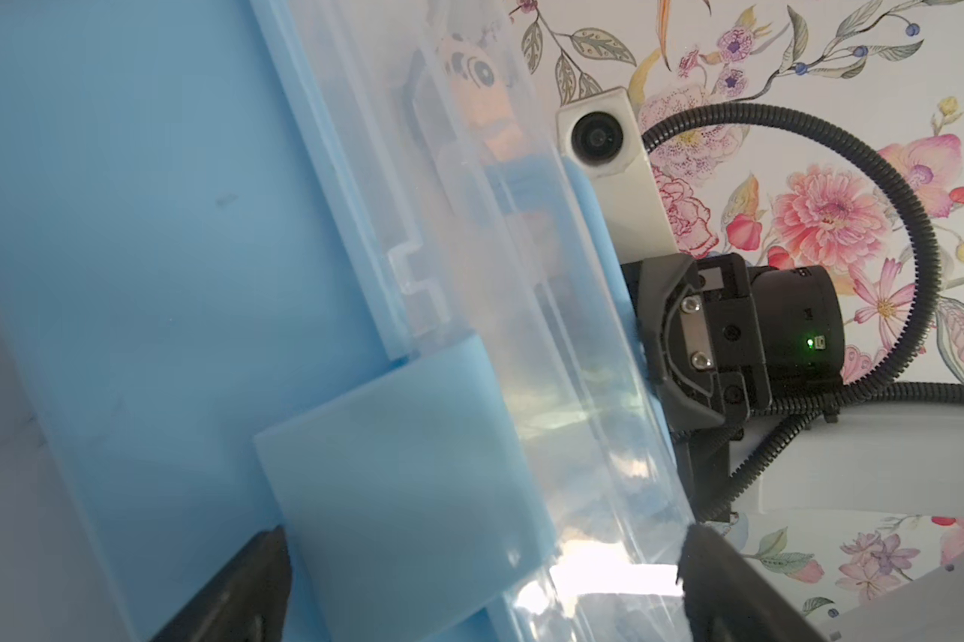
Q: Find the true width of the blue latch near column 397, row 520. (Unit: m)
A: 0.047 m wide.
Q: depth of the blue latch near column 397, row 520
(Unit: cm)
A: Depth: 9.9 cm.
